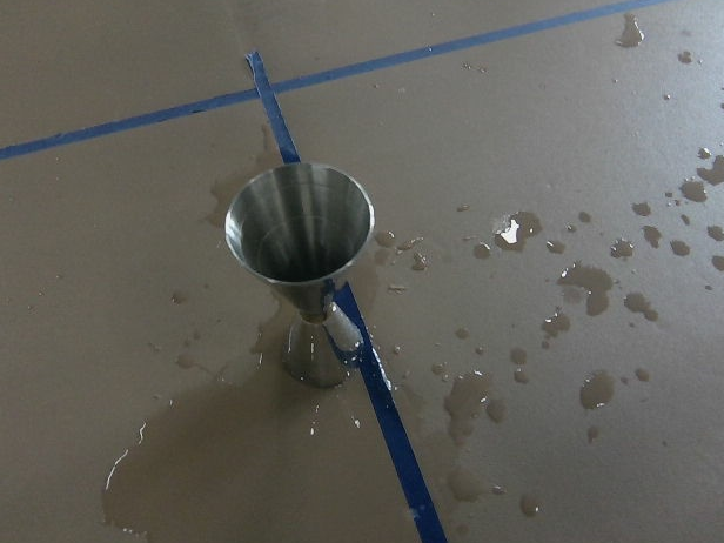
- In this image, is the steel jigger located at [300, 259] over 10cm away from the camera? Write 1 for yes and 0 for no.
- 1
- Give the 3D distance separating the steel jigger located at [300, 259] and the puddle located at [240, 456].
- 10.2cm
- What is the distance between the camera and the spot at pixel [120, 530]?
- 23.5cm
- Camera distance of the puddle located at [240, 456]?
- 25.1cm
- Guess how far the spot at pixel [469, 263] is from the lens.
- 30.2cm
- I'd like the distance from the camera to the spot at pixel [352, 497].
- 24.2cm
